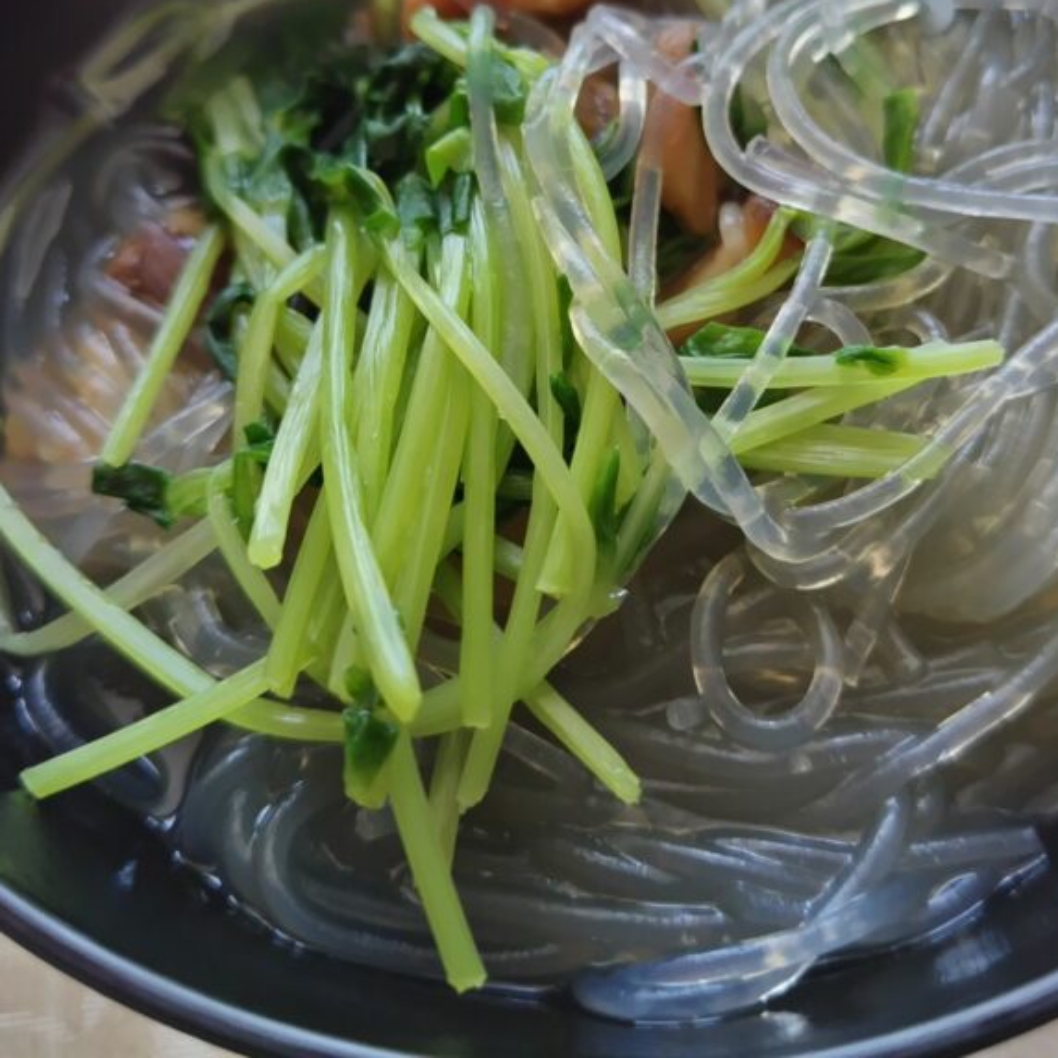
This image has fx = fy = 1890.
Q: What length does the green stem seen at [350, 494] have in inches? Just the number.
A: 1.6
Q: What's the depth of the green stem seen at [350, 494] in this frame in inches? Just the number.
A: 6.0
